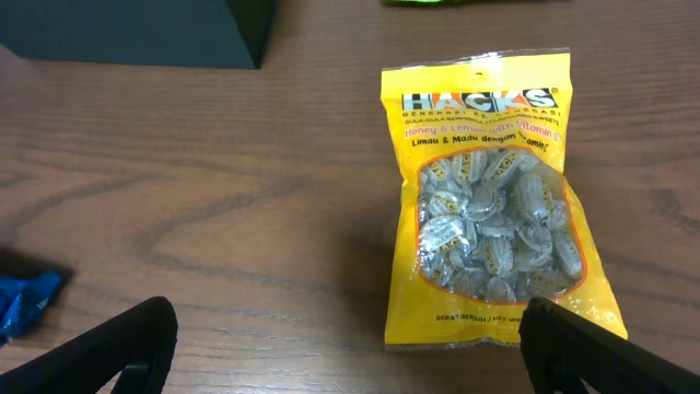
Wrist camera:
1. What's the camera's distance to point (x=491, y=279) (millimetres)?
173 mm
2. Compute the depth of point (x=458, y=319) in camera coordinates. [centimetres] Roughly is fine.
17 cm
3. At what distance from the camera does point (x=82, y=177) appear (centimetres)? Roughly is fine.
24 cm
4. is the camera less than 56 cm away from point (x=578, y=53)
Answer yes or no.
Yes
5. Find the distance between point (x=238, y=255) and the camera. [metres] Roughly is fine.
0.21 m
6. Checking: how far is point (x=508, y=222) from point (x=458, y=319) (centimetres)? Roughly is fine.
5 cm
